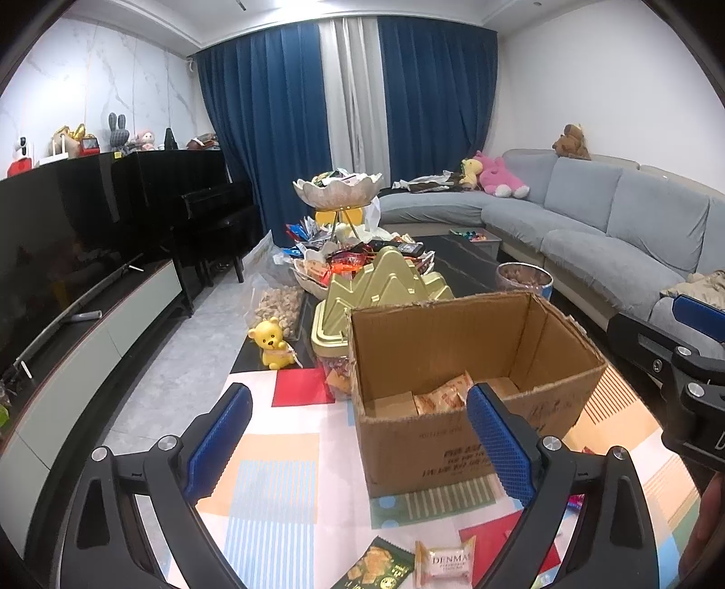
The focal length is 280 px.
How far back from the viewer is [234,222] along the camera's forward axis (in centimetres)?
179.8

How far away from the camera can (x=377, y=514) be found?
0.757ft

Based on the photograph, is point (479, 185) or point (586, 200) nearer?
point (586, 200)

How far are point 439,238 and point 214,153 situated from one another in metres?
2.246

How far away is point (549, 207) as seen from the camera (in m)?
1.614

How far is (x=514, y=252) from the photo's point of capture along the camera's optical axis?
1.461 meters

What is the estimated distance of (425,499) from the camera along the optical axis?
0.788ft

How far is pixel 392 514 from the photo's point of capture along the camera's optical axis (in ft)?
0.752

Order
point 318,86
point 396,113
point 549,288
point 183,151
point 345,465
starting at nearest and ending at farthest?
point 345,465 < point 549,288 < point 183,151 < point 318,86 < point 396,113

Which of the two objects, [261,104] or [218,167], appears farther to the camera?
[218,167]

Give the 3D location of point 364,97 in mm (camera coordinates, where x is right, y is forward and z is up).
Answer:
(48, 2030, 1940)

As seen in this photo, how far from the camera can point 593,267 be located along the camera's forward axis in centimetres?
78.3

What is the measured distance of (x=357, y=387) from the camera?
0.648ft

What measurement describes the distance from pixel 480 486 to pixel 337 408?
21.6 centimetres

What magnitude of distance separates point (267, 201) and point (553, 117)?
274.5cm

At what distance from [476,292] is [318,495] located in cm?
54.8

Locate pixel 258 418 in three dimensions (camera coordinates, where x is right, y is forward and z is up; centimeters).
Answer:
(-14.4, 35.9, -15.8)

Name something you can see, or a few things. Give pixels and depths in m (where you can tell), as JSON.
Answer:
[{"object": "orange snack packet", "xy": [447, 394], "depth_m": 0.316}, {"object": "green packet", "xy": [374, 564]}, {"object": "open cardboard box", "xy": [472, 439]}, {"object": "gold mountain-lidded jar", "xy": [388, 278], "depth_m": 0.335}, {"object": "TV stand", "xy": [91, 345]}]
